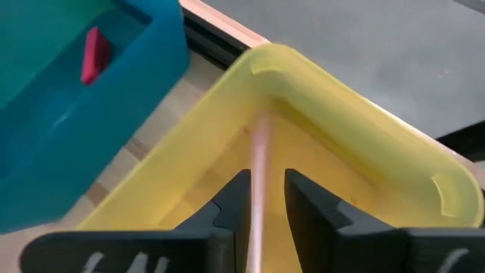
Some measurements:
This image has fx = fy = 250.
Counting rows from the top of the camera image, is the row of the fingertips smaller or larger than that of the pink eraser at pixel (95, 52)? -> larger
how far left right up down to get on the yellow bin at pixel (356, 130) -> right by 5.2 cm, up by 1.1 cm
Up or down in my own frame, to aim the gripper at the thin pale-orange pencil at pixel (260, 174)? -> down
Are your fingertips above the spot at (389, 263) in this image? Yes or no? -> yes
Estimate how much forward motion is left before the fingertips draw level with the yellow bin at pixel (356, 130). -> ~3.6 cm
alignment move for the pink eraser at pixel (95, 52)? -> left by 12.9 cm, up by 5.1 cm
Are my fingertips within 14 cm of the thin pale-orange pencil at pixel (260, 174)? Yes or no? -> yes
